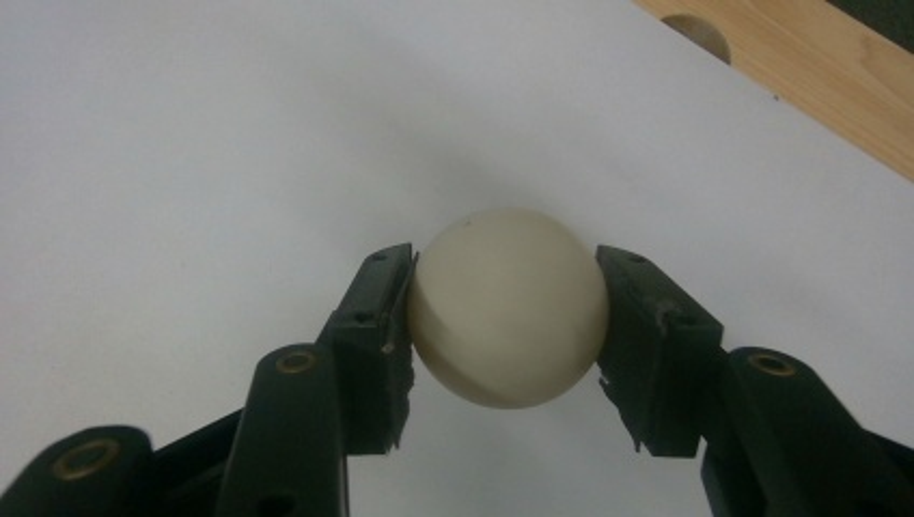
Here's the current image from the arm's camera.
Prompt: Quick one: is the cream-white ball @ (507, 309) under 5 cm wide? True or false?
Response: true

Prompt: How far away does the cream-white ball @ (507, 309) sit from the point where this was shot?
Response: 8.3 cm

